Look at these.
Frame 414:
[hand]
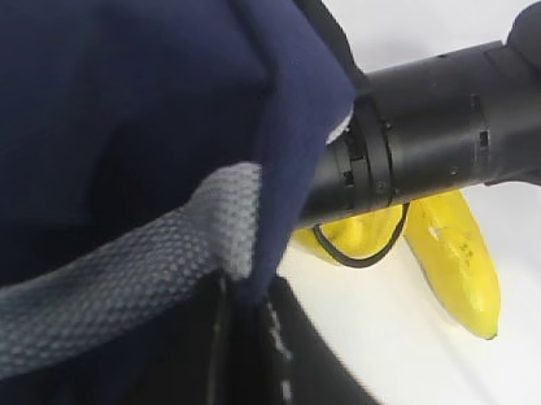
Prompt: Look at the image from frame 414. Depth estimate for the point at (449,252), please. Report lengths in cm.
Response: 37.9

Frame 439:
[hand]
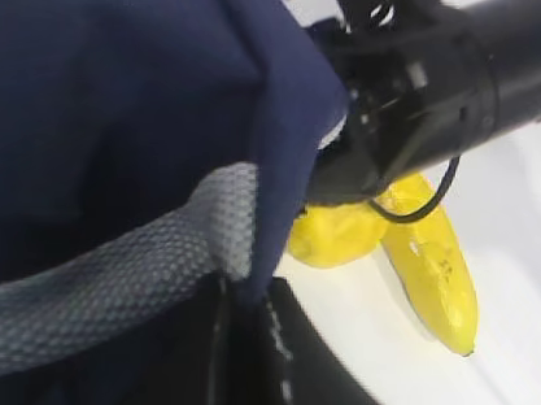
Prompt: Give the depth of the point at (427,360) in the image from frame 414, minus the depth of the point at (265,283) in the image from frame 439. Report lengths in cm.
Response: 27.8

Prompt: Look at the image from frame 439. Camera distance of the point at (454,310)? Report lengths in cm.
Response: 38.6

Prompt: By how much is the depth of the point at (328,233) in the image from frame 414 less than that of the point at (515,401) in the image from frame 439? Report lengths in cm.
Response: 9.1

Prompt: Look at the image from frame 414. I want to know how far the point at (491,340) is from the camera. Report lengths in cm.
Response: 41.9

